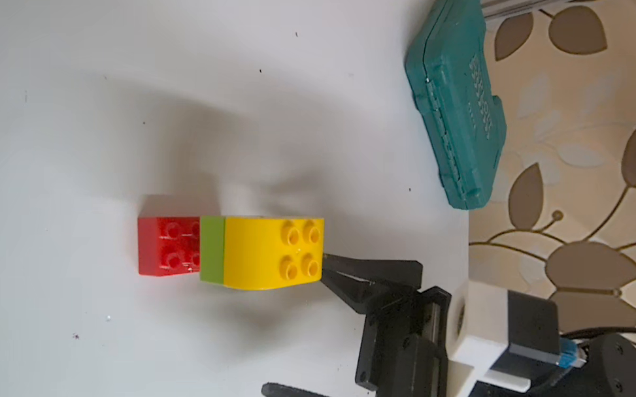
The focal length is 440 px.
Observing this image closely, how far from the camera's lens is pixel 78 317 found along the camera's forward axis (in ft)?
0.741

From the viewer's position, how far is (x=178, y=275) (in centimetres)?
25.4

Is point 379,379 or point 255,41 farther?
point 255,41

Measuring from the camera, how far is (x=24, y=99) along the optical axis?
0.214 metres

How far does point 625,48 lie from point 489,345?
2.262 ft

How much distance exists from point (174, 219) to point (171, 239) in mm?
12

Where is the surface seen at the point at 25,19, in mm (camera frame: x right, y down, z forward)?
(-141, -80, 217)

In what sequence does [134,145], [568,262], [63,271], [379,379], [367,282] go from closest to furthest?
[63,271] < [134,145] < [379,379] < [367,282] < [568,262]

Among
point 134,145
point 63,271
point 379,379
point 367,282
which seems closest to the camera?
point 63,271

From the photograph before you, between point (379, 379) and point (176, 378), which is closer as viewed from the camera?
point (176, 378)

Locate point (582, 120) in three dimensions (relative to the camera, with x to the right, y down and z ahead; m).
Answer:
(0.438, -0.118, 0.732)

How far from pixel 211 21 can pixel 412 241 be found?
14.06 inches

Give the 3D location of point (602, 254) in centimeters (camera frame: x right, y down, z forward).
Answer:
(45.8, 8.8, 69.7)

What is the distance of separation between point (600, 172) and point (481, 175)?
0.797 feet

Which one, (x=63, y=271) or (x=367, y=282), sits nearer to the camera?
(x=63, y=271)

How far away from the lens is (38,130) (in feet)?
0.715

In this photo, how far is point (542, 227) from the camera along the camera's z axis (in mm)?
754

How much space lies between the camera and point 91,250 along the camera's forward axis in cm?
23.5

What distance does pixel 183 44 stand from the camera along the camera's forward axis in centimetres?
29.1

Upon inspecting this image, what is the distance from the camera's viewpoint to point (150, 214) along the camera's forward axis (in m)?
0.265

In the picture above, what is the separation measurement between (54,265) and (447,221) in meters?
0.552

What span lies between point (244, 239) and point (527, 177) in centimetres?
70.1

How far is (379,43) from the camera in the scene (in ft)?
1.661
